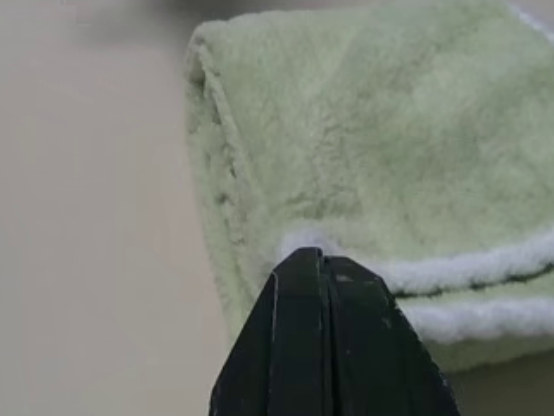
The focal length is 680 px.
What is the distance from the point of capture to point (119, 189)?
0.267 meters

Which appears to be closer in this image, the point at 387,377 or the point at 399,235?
the point at 387,377

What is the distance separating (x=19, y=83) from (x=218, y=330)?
0.160 metres

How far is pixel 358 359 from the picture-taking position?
3.70 inches

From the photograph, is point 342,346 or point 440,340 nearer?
point 342,346

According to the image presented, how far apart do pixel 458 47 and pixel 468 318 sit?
92 mm

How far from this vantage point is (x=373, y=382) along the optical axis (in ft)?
0.293

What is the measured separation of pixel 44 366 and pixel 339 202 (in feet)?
0.350

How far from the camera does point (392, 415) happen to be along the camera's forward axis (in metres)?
0.084

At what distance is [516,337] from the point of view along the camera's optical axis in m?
0.174

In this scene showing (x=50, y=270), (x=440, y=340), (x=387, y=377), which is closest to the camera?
(x=387, y=377)

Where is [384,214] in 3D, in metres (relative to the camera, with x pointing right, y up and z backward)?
(0.030, -0.002, -0.193)

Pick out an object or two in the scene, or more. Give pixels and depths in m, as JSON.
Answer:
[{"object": "towel", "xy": [430, 161], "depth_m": 0.200}]

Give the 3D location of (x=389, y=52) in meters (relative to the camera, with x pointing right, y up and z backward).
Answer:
(0.034, 0.048, -0.212)

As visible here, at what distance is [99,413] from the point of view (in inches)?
7.98

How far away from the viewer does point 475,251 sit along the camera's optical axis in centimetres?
18.4

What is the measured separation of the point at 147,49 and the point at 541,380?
0.228 m

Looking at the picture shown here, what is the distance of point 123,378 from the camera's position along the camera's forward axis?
21.1cm
